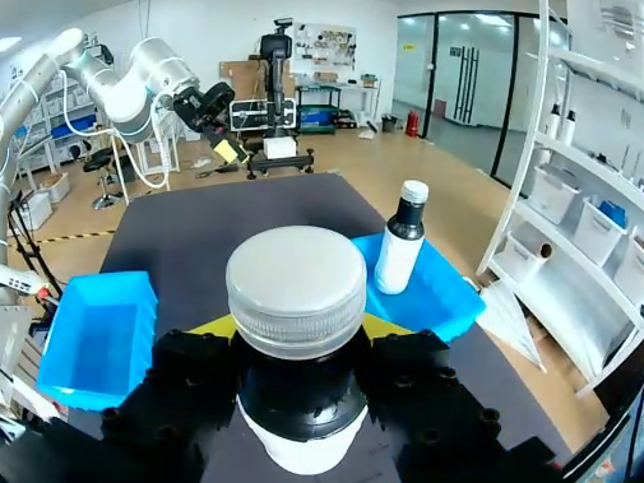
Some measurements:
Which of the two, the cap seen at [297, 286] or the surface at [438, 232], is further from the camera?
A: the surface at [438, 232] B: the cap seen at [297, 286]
A
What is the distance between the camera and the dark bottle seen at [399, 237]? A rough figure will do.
0.4 meters
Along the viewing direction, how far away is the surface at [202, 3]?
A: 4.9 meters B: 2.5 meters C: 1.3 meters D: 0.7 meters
B
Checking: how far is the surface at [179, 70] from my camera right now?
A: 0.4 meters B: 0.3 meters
A
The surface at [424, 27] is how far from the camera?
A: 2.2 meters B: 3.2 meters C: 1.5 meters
B
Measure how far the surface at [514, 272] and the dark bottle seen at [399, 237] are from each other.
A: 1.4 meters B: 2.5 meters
A
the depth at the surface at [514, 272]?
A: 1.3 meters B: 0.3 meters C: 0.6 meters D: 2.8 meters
A
